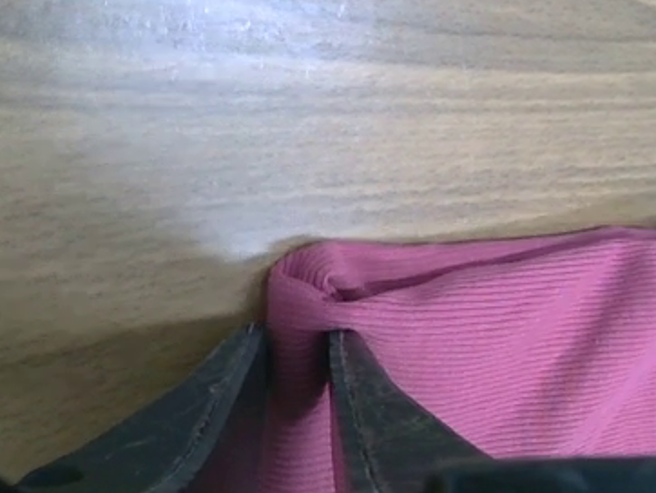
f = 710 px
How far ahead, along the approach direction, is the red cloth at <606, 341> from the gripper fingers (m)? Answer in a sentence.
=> Along where the gripper points, the separation between its tips and the red cloth at <606, 341> is 0.028 m.
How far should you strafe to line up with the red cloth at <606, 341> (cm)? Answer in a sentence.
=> The lateral shift required before the jaws line up with the red cloth at <606, 341> is 8.7 cm to the right.
